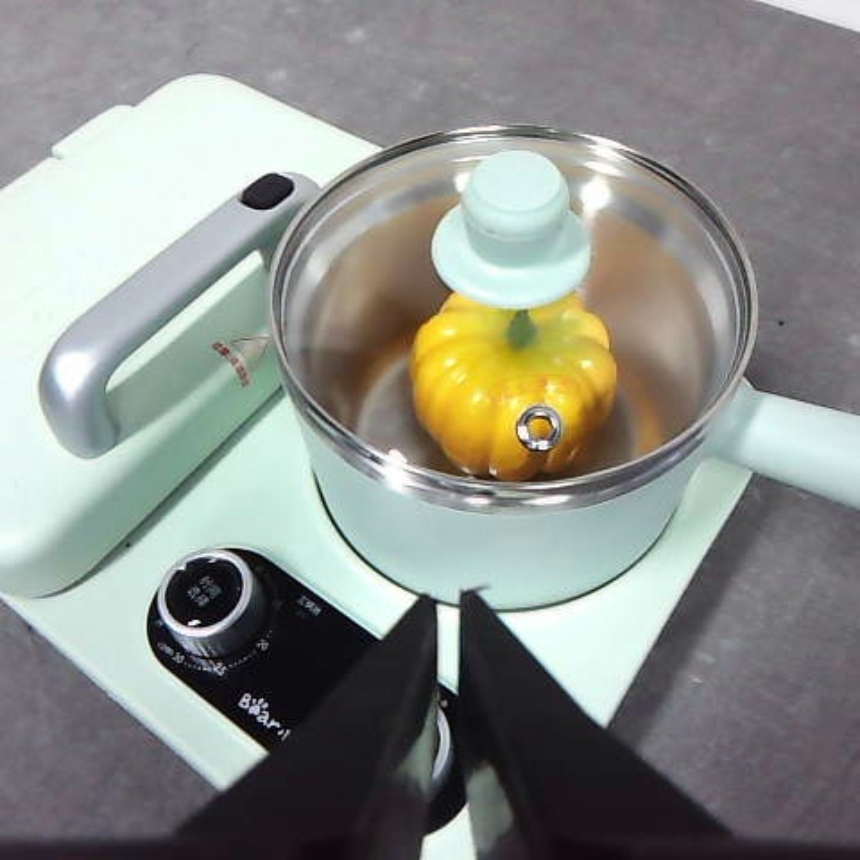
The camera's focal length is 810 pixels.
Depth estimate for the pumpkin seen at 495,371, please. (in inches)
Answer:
Depth: 11.6 in.
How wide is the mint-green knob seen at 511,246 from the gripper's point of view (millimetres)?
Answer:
It's about 45 mm across.
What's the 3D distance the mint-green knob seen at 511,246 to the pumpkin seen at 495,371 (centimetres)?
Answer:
Looks like 6.8 cm.
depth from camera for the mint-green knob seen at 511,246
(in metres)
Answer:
0.235 m from the camera.
